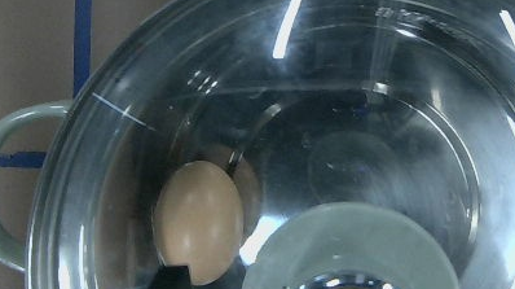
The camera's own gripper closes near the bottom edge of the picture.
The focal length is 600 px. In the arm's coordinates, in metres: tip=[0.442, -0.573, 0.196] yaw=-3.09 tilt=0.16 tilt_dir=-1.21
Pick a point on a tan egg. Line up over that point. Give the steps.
Tan egg: pixel (197, 217)
Where the gripper would land: (368, 254)
Error right in the picture ≈ -0.078 m
Error up in the picture ≈ -0.008 m (measured in the arm's xy plane; from this camera angle, the point appears above the landing spot)
Picture right, in the arm's axes = (cos(yaw), sin(yaw)) = (cos(-3.09), sin(-3.09)) = (-0.999, -0.052)
Picture up, in the arm's axes = (-sin(yaw), cos(yaw)) = (0.052, -0.999)
Move = error right × picture right + error up × picture up = -0.078 × (-0.999, -0.052) + (-0.008) × (0.052, -0.999) = (0.078, 0.012) m
New position = tip + move = (0.442, -0.573) + (0.078, 0.012) = (0.520, -0.561) m
Distance to move = √(0.078² + 0.012²) = 0.079 m
Lined up to begin with (within 0.02 m)? 0.079 ≥ 0.02, so no
